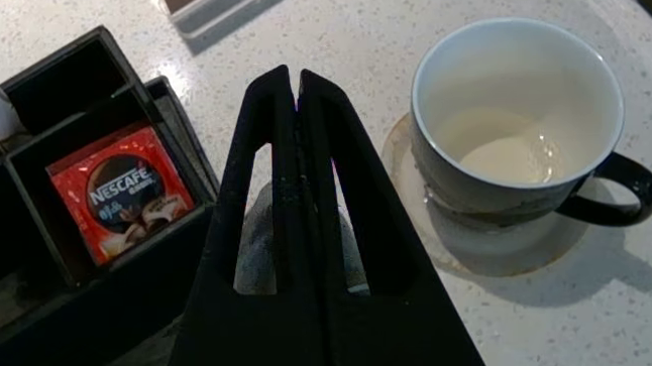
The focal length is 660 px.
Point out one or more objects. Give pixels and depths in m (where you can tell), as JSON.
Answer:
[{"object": "cup", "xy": [478, 193], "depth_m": 0.311}, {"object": "greyish tea bag", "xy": [251, 239]}, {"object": "little water", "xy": [506, 152]}]

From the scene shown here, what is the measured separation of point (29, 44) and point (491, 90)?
32.5cm

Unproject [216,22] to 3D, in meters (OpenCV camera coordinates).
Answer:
(-0.077, -0.113, 0.453)

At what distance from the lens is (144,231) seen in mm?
359

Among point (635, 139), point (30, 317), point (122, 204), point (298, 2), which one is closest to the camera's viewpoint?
point (30, 317)

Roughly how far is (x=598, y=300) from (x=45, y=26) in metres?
0.402

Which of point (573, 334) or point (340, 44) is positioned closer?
point (573, 334)

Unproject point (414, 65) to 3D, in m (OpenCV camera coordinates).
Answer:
(0.056, -0.077, 0.433)

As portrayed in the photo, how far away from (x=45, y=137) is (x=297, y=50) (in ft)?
0.594

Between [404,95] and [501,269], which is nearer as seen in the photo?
[501,269]

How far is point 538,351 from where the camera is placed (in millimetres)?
362

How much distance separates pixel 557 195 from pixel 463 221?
0.253 ft

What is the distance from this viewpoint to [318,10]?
1.489 feet

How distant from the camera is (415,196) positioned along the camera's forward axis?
39.5cm

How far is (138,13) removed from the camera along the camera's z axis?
462mm

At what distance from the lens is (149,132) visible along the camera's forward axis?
0.354 meters

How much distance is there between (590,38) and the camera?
43.3 centimetres

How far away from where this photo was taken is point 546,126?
366 millimetres
